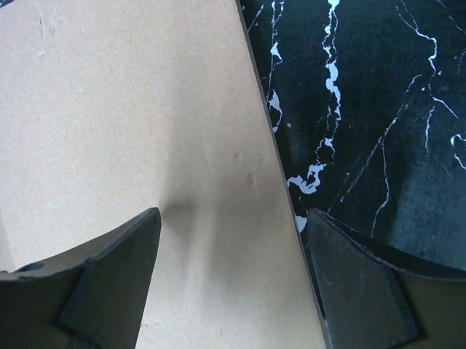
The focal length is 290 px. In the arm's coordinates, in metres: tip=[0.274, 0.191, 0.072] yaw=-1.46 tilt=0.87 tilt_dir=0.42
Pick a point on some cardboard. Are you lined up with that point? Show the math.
Cardboard: pixel (132, 105)
Spot straight below the gripper: (241, 210)
Offset right in the image ≈ -0.071 m
Offset up in the image ≈ 0.064 m
Image right, in the arm's axes = (cos(yaw), sin(yaw)) = (cos(-1.46), sin(-1.46)) = (0.111, -0.994)
Image up, in the arm's axes = (-sin(yaw), cos(yaw)) = (0.994, 0.111)
Move = offset right · image right + offset up · image up = -0.071 · (0.111, -0.994) + 0.064 · (0.994, 0.111) = (0.056, 0.078) m
Goal = tip + move = (0.274, 0.191) + (0.056, 0.078) = (0.330, 0.269) m
Distance to move = √(0.056² + 0.078²) = 0.096 m
Lined up (within 0.02 m)? 0.096 ≥ 0.02, so no
